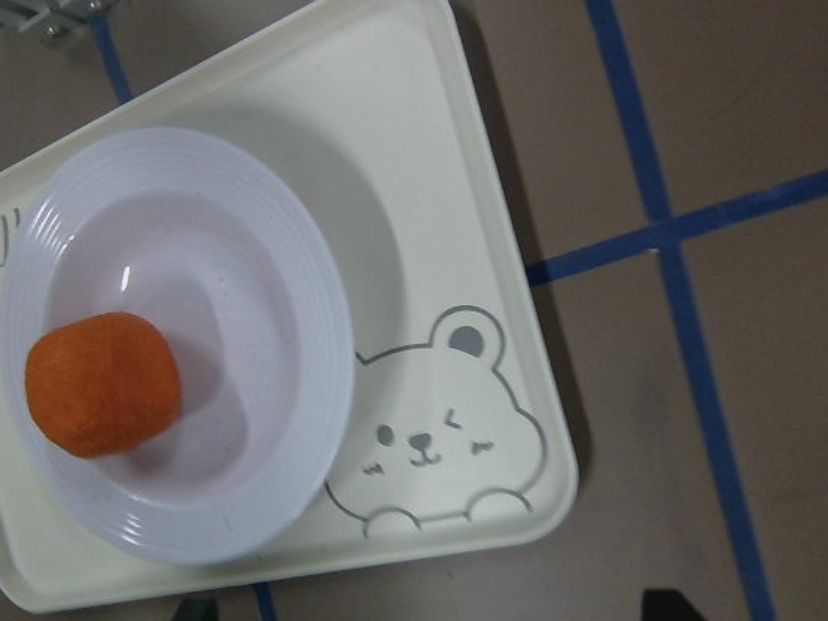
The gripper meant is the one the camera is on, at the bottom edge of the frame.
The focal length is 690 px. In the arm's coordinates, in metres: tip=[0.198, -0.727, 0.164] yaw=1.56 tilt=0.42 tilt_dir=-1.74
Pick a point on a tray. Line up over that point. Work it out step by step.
Tray: at (349, 96)
Spot straight below the gripper: (550, 468)
Offset right in the image: about -0.089 m
Offset up in the image: about 0.174 m
Image right, in the arm's axes = (cos(yaw), sin(yaw)) = (cos(1.56), sin(1.56)) = (0.011, 1.000)
Image up, in the arm's axes = (-sin(yaw), cos(yaw)) = (-1.000, 0.011)
Move = offset right * image right + offset up * image up = -0.089 * (0.011, 1.000) + 0.174 * (-1.000, 0.011) = (-0.175, -0.087) m
Target = tip + move = (0.198, -0.727) + (-0.175, -0.087) = (0.023, -0.814) m
Distance to move = sqrt((-0.175)^2 + (-0.087)^2) = 0.195 m
Lined up before the move (within 0.02 m)? 0.195 >= 0.02, so no
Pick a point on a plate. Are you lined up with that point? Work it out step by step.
Plate: at (164, 224)
Spot straight below the gripper: (550, 468)
Offset right in the image: about -0.196 m
Offset up in the image: about 0.122 m
Image right, in the arm's axes = (cos(yaw), sin(yaw)) = (cos(1.56), sin(1.56)) = (0.011, 1.000)
Image up, in the arm's axes = (-sin(yaw), cos(yaw)) = (-1.000, 0.011)
Move = offset right * image right + offset up * image up = -0.196 * (0.011, 1.000) + 0.122 * (-1.000, 0.011) = (-0.124, -0.195) m
Target = tip + move = (0.198, -0.727) + (-0.124, -0.195) = (0.074, -0.922) m
Distance to move = sqrt((-0.124)^2 + (-0.195)^2) = 0.231 m
Lined up (within 0.02 m)? 0.231 >= 0.02, so no
